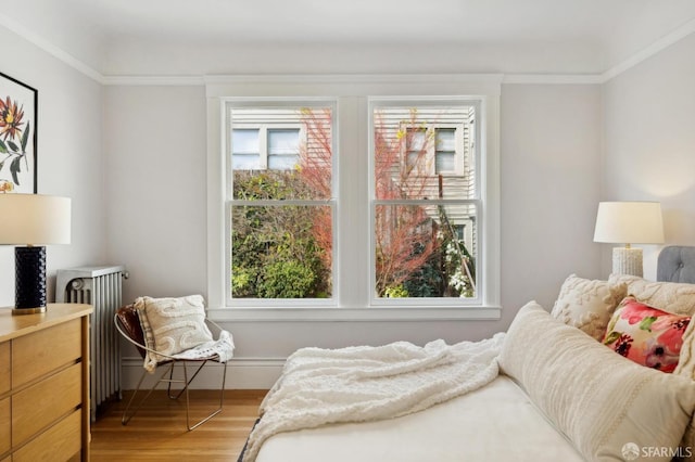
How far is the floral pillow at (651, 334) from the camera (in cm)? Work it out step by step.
Opposite edges: (609, 321), (681, 346)
Physical size ≈ 27.8 cm
Apparent size = √((681 − 609)² + (346 − 321)²) = 76 px
Focal length ≈ 450 px
Distance from the camera = focal length × physical size / apparent size = 450 × 27.8 / 76 = 164.6 cm
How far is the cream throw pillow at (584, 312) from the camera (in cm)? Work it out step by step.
Opposite edges: (623, 282), (594, 339)
Physical size ≈ 28.9 cm
Apparent size = √((623 − 594)² + (339 − 282)²) = 64 px
Distance from the camera = focal length × physical size / apparent size = 450 × 28.9 / 64 = 203.2 cm
